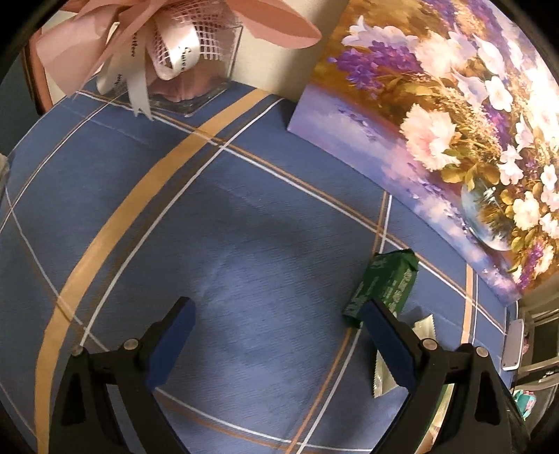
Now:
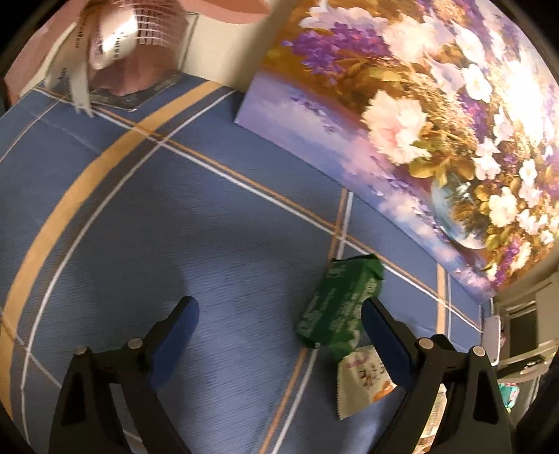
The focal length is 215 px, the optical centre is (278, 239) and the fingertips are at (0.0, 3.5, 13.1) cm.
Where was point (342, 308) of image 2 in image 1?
[384, 292]
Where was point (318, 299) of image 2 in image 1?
[363, 285]
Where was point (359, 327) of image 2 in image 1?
[397, 309]
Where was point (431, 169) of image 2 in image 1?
[460, 174]
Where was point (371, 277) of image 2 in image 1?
[408, 268]
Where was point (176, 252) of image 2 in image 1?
[243, 243]
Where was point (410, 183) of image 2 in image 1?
[442, 188]
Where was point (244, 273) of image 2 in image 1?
[303, 262]
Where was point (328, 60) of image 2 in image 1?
[369, 76]
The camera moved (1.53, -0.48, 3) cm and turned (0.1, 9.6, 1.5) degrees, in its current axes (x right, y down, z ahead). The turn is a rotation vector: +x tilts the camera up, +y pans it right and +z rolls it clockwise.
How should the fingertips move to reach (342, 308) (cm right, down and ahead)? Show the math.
Same point in image 1: (384, 292)
Lens distortion: large, but it has little effect on this depth
Without the rotation = (384, 292) rotated by (-0.1, -9.6, -1.5) degrees = (344, 287)
Shift in y = 287 - 308 = -21 px
Pixels from centre = 287 - 239 = 48 px
Depth = (focal length · move down - pixels from centre · move ahead) / shift = (215 · (-0.48) - 48 · 3) / (-21) = (-103.2 - 144) / (-21) = -247.2 / (-21) = 11.8 cm
Right of the camera ≈ 3.8 cm
Down from the camera ≈ 4.1 cm
From the fingertips = (right, down, depth) - fingertips = (3.8, 4.1, 11.8) - (0.0, 3.5, 13.1) = (3.8, 0.6, -1.3) cm
Between the fingers? maybe
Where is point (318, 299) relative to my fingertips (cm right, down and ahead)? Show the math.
Same point in image 1: (363, 285)
Lens distortion: too large to triangulate
Estimated depth ≈ 15.4 cm
Right of the camera ≈ 2.9 cm
Down from the camera ≈ 4.5 cm
From the fingertips = (right, down, depth) - fingertips = (2.9, 4.5, 15.4) - (0.0, 3.5, 13.1) = (2.9, 1.0, 2.3) cm
Between the fingers? no
